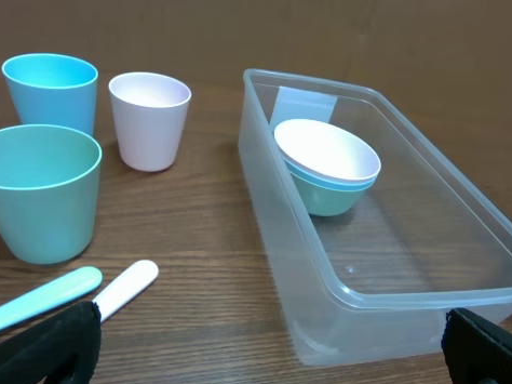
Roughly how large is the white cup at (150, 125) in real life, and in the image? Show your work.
Actual size ≈ 10.2 cm
Edges: (150, 73), (150, 171)
Apparent size = 171 − 73 = 98 px
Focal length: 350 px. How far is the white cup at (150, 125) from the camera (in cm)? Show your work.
Distance from the camera = focal length × actual size ÷ apparent size = 350 × 10.2 ÷ 98 = 36.4 cm
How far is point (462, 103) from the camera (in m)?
0.768
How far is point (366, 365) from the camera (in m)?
0.265
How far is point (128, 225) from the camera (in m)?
0.312
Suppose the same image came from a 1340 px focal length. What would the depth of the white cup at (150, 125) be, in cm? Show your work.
Distance from the camera = focal length × actual size ÷ apparent size = 1340 × 10.2 ÷ 98 = 139.5 cm
